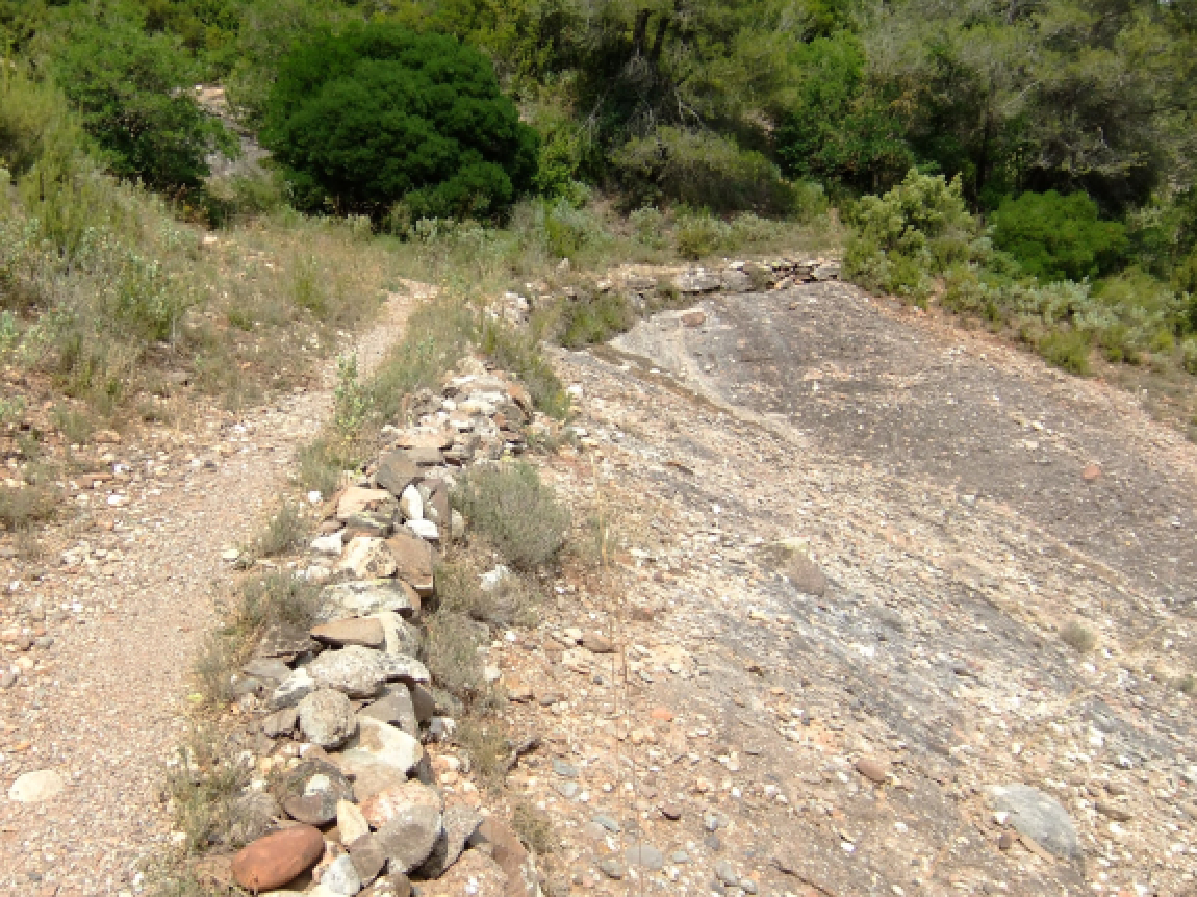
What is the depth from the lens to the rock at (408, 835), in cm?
290.2
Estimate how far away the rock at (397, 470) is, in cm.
518.8
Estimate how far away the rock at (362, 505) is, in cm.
485.2
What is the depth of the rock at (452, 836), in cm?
302.7
